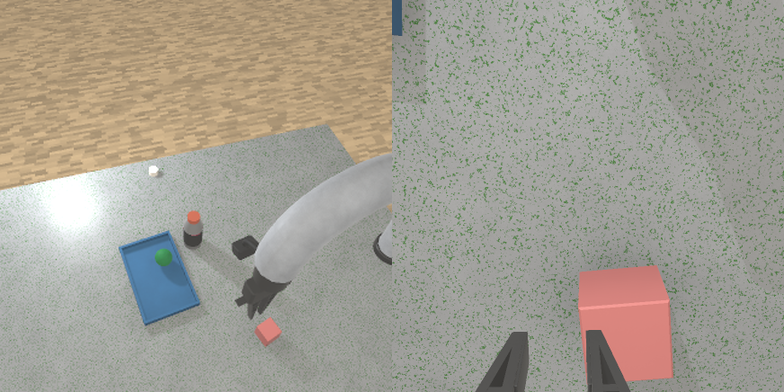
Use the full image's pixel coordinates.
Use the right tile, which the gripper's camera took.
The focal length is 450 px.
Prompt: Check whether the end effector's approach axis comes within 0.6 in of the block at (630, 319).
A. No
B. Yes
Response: A. No

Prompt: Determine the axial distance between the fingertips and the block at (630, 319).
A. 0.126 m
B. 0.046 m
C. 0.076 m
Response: B. 0.046 m

